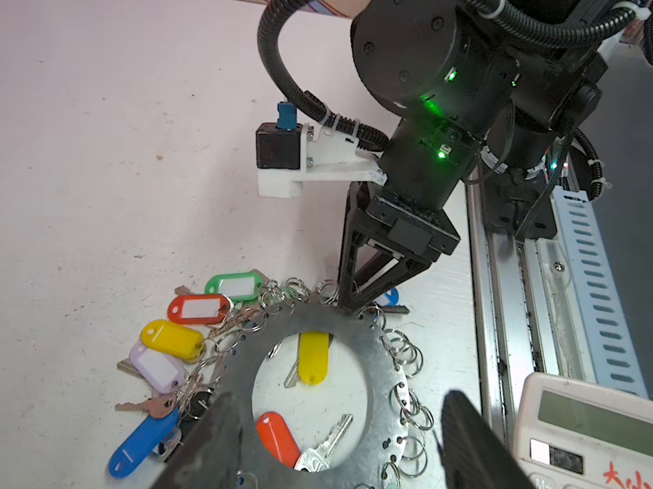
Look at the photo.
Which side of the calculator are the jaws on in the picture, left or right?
Left

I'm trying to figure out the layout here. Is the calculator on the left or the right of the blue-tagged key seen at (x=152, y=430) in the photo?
Right

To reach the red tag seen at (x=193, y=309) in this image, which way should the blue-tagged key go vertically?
Up

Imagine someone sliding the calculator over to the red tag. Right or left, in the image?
Left

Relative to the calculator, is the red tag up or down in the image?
Up

